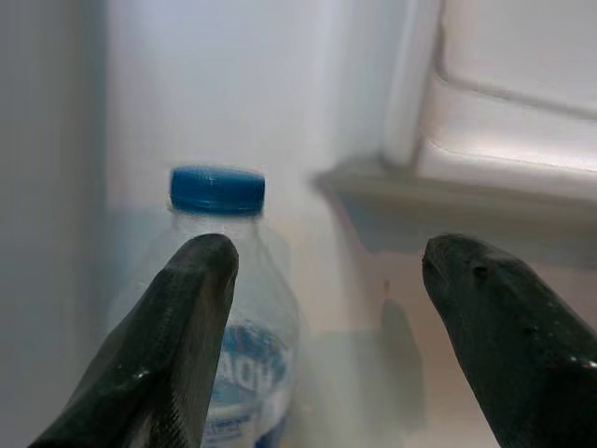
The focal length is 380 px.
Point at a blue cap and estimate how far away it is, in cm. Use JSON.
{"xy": [212, 190], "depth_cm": 11.4}
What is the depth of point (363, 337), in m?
0.197
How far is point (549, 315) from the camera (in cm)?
6.3
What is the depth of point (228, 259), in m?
0.090
